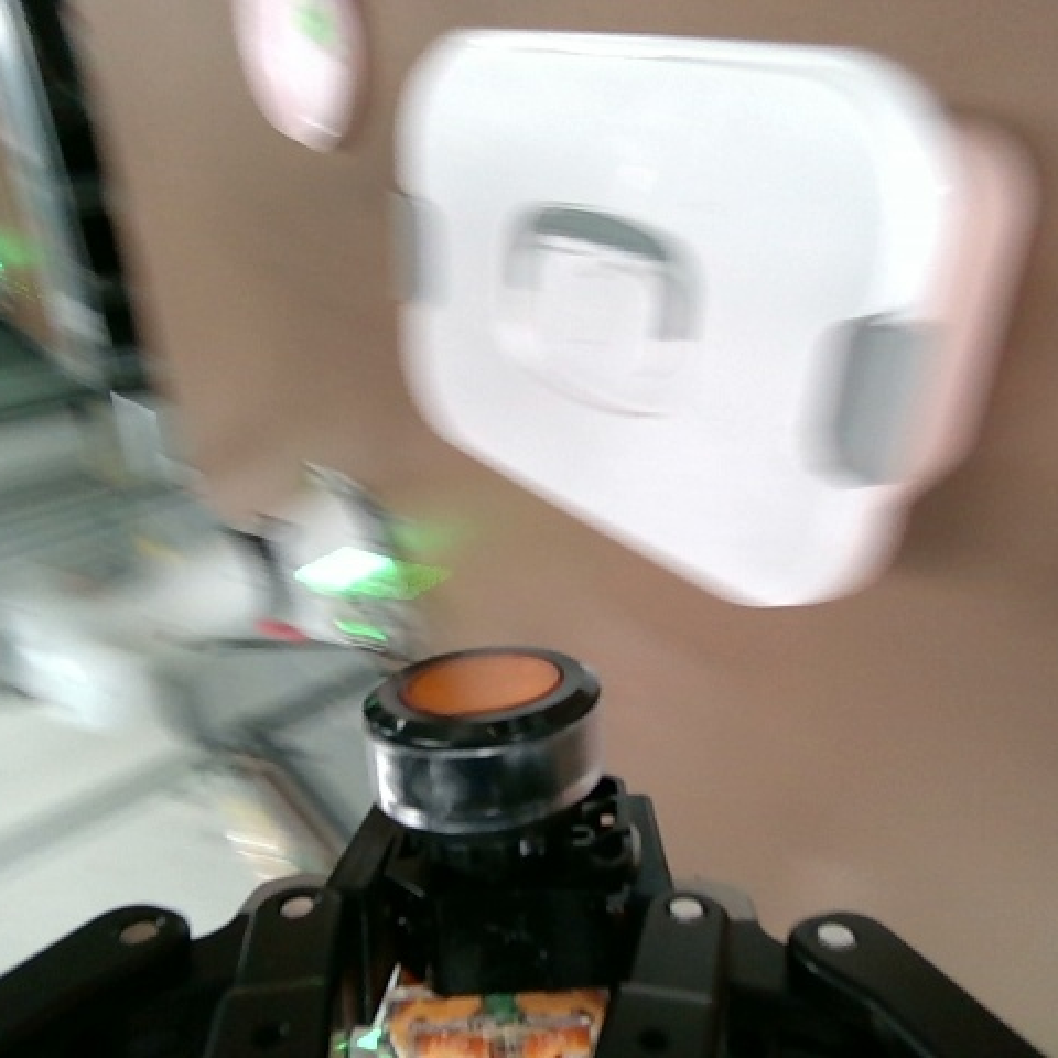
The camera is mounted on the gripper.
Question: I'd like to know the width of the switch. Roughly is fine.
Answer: 4 centimetres.

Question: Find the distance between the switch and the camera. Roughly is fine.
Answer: 13 centimetres.

